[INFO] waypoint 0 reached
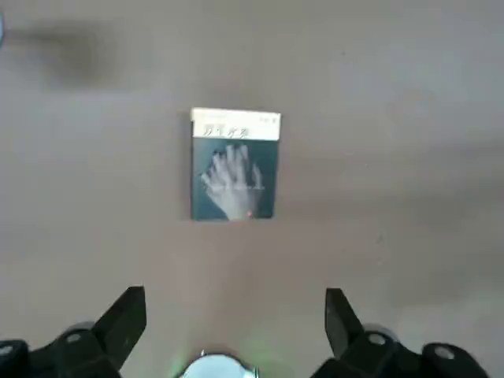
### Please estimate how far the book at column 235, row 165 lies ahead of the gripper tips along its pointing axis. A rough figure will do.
438 mm ahead.

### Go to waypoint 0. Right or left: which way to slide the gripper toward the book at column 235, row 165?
Left, no doubt.

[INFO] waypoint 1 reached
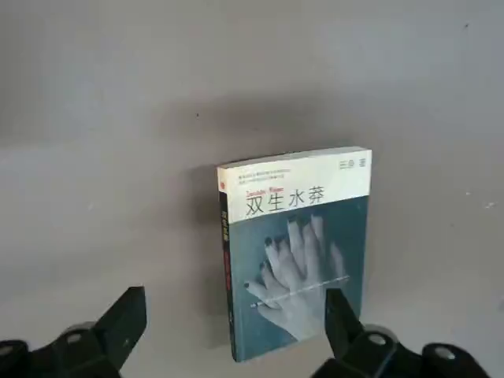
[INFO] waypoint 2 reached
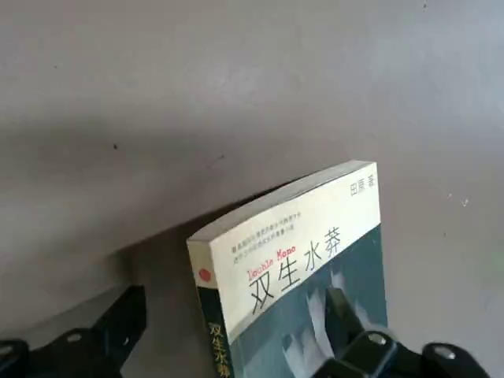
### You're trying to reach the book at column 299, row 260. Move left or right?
I'd say right.

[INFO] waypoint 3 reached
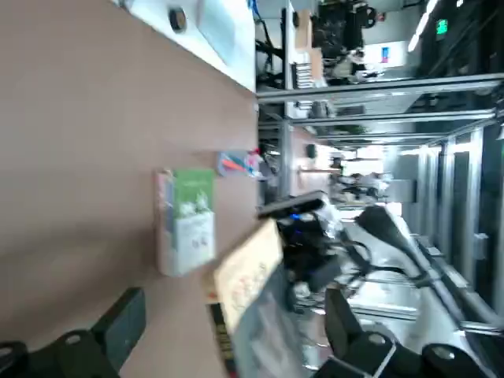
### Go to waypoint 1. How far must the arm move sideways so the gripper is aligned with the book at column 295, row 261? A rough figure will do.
Something like 50 mm to the right.

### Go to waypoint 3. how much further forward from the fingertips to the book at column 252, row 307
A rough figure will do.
Approximately 136 mm.

